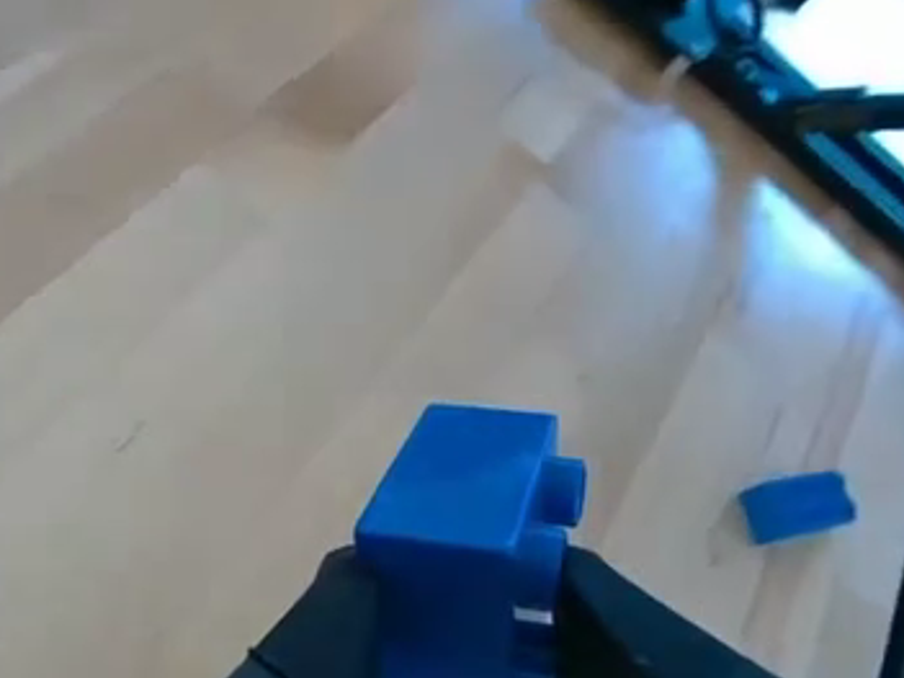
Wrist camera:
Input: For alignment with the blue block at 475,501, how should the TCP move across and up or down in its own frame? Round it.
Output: About 0 cm right and 1 cm up.
